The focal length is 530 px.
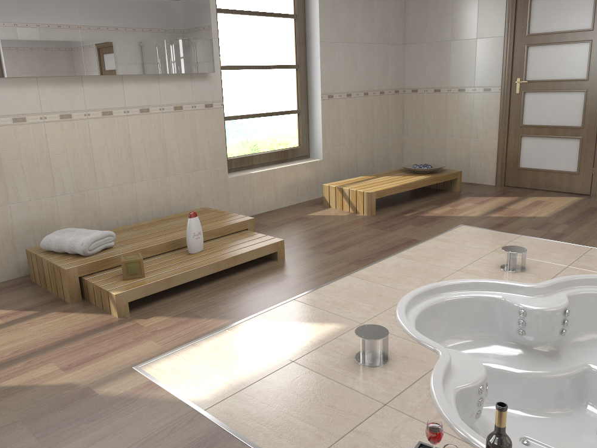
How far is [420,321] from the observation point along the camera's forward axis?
3.00 metres

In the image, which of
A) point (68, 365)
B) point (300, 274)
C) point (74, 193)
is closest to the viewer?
point (68, 365)

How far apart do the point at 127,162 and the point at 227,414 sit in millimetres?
2551

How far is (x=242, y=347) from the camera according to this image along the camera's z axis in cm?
254

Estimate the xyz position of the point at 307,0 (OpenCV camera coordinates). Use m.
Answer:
(0.09, -2.23, 5.32)

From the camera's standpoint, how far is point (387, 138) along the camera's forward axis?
252 inches

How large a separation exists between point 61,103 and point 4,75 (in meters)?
0.41

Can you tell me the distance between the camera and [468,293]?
10.4 feet

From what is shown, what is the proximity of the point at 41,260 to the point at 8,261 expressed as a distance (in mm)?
391

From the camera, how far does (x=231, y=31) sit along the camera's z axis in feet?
15.6

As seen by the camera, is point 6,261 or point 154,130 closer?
point 6,261

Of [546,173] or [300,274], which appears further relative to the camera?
[546,173]

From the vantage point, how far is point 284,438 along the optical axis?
188 centimetres

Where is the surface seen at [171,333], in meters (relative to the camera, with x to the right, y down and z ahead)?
(-0.64, 0.56, 2.71)

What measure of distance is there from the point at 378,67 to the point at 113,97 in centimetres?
325

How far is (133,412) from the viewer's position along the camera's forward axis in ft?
6.76

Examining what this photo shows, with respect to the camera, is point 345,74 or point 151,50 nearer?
point 151,50

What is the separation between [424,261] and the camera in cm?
363

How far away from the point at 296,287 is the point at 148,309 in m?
0.88

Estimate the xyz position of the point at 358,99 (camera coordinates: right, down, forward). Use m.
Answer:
(0.66, -1.38, 5.90)

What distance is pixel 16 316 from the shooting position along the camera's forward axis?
2.98 metres

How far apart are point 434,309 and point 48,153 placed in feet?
8.92

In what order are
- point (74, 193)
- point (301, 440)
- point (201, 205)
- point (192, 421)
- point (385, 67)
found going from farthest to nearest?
point (385, 67) → point (201, 205) → point (74, 193) → point (192, 421) → point (301, 440)
